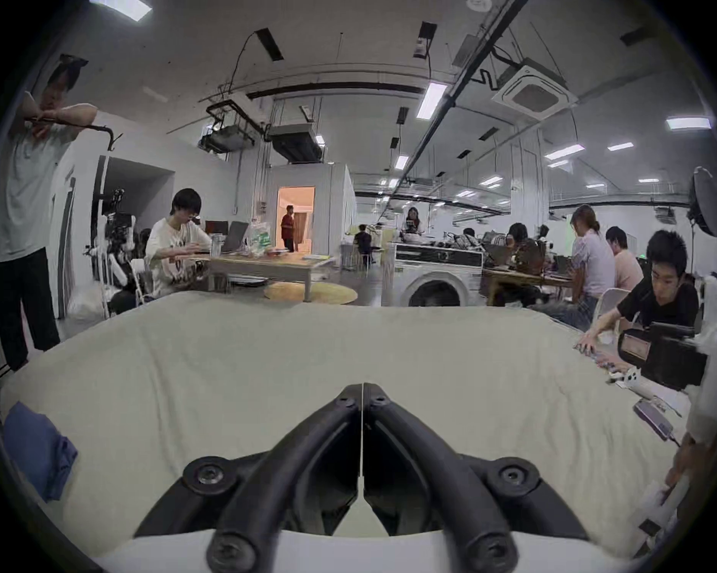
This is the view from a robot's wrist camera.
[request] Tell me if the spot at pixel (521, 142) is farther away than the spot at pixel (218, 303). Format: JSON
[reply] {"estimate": true}
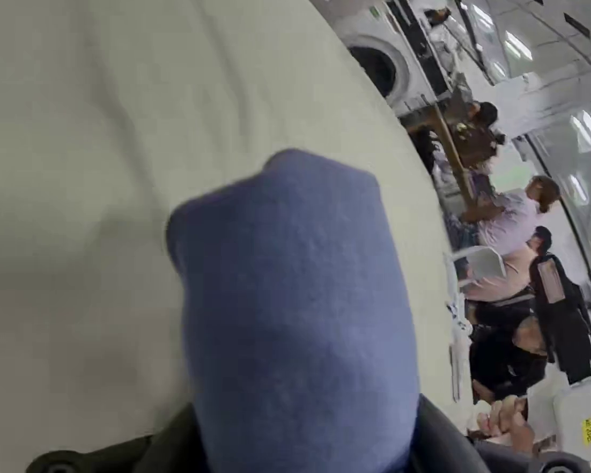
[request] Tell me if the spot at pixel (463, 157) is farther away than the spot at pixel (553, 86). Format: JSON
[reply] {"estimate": false}
